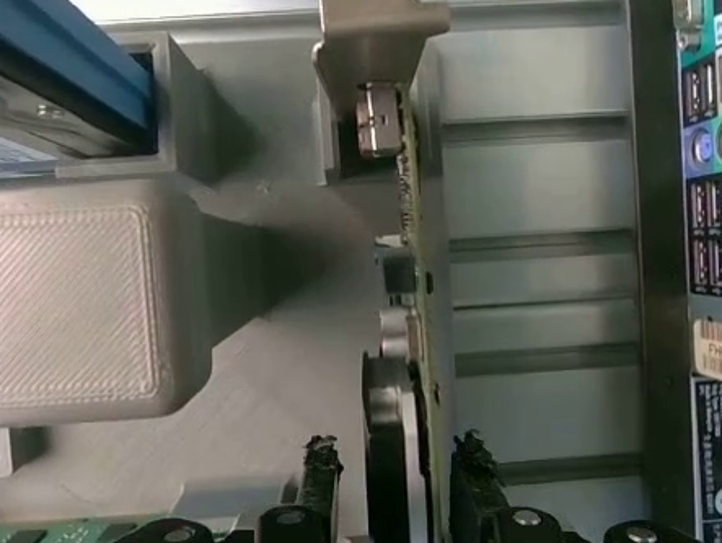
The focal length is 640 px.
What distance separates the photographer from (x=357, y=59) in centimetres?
10.9

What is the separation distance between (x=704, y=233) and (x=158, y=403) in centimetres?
17.7

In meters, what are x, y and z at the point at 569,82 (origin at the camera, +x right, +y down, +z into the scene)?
(0.072, -0.065, 0.220)

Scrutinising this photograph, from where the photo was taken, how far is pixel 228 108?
0.214 m

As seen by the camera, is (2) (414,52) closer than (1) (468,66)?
Yes

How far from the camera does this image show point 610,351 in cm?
22.3

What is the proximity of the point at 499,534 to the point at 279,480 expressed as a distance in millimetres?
131

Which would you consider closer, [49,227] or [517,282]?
[49,227]

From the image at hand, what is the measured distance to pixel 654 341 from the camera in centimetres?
20.8

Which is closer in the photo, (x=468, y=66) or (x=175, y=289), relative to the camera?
(x=175, y=289)

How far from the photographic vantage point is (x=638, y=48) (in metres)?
0.203

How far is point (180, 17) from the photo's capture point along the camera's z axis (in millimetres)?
218

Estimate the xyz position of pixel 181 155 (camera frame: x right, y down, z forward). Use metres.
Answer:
(-0.050, -0.032, 0.179)

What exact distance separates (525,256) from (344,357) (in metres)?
0.071

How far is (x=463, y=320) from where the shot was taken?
0.223 m

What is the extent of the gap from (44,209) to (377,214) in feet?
0.486

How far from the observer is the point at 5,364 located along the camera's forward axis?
75mm

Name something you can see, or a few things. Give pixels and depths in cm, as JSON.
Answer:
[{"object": "gpu", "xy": [391, 397], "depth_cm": 14.3}]
